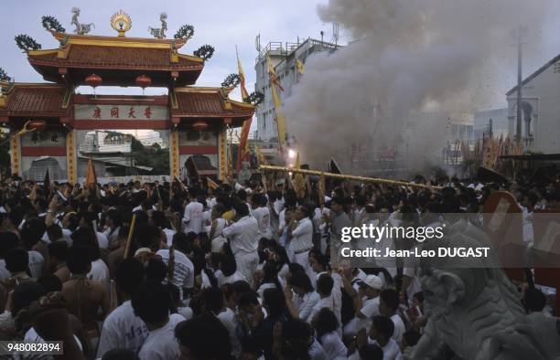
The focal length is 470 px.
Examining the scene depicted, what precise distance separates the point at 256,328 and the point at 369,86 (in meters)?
18.2

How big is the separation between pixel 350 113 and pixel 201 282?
17.1 meters

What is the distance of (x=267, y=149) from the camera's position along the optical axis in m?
34.6

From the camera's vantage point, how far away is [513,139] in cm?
2217

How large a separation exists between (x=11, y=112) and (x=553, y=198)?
1746cm

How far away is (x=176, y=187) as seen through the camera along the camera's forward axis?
451 inches

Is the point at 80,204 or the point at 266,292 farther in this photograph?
the point at 80,204

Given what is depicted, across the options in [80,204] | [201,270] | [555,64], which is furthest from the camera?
[555,64]

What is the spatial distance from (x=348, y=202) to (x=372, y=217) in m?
0.47

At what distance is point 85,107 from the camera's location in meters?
18.6

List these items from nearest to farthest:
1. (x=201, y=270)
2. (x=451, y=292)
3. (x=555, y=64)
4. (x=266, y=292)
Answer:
(x=451, y=292) → (x=266, y=292) → (x=201, y=270) → (x=555, y=64)

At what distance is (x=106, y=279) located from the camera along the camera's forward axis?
4324 mm

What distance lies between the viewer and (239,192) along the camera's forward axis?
26.6 feet

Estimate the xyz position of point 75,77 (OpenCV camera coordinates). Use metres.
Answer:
(-8.25, -4.15, 18.77)

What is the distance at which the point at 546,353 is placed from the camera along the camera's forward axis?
2.14 metres

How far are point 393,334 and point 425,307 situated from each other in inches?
56.1

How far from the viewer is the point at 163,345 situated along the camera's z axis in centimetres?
286

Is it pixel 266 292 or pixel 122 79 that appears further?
pixel 122 79

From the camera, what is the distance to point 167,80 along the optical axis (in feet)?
64.6

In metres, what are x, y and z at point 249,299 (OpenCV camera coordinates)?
(-0.25, 0.96, 3.72)

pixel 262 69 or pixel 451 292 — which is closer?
pixel 451 292

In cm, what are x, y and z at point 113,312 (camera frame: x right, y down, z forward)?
(-112, 89, 314)

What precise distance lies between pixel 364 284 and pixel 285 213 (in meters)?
2.88
